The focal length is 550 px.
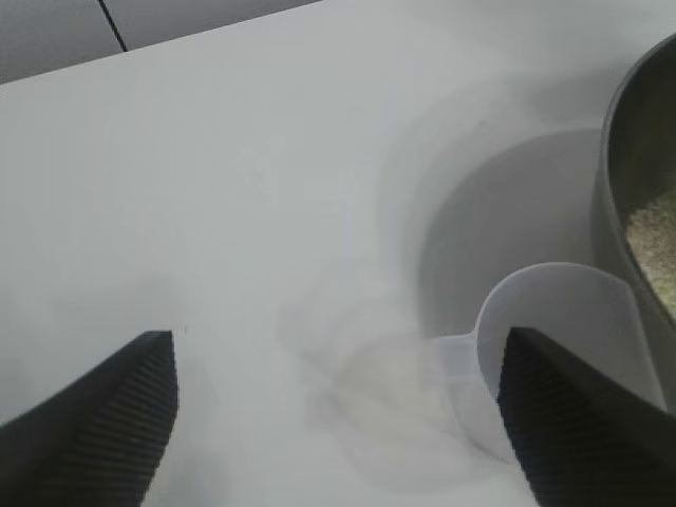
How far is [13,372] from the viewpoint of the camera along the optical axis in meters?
0.286

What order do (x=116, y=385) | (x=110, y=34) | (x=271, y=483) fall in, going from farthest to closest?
1. (x=110, y=34)
2. (x=271, y=483)
3. (x=116, y=385)

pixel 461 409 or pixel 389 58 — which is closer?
pixel 461 409

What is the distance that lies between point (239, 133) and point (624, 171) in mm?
228

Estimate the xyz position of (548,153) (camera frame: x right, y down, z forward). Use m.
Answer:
(0.126, -0.053, 0.338)

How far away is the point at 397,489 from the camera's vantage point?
26.1 cm

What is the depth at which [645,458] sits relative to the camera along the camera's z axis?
2.83 inches

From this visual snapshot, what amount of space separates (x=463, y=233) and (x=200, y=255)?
0.498 ft

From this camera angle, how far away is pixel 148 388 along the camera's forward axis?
0.350ft

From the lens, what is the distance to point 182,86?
0.367m

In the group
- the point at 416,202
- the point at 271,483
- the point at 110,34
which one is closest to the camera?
the point at 271,483

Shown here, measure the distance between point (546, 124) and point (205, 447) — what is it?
27.5 centimetres

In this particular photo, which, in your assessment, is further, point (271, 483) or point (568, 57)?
point (568, 57)

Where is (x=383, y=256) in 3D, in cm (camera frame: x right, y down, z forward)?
(2.2, 0.9, 31.1)

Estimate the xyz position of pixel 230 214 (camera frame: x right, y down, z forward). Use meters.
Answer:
(-0.068, -0.015, 0.324)

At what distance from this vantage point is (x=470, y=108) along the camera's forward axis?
0.355 m

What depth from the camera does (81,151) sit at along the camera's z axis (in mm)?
345

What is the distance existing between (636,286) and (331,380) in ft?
0.489

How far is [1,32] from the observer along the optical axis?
1.362ft

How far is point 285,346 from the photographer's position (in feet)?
0.951

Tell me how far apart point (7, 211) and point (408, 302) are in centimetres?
24.2

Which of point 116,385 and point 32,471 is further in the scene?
point 116,385

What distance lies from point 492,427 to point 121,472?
198 millimetres
